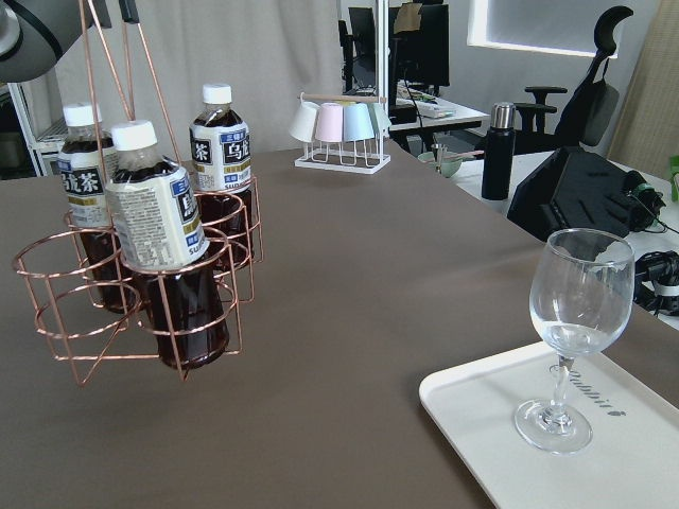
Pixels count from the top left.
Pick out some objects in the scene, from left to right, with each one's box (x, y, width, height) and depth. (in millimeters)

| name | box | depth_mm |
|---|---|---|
| dark plastic bottle | [57, 103, 67, 210] | 429 |
| dark plastic bottle | [107, 121, 122, 248] | 337 |
| dark plastic bottle | [190, 84, 63, 181] | 463 |
| white cup rack | [291, 92, 99, 82] | 1330 |
| black computer monitor | [389, 4, 61, 83] | 2181 |
| white tray | [419, 343, 260, 166] | 440 |
| black thermos bottle | [482, 102, 34, 98] | 1231 |
| clear wine glass | [515, 229, 119, 225] | 376 |
| black office chair | [515, 6, 118, 148] | 2563 |

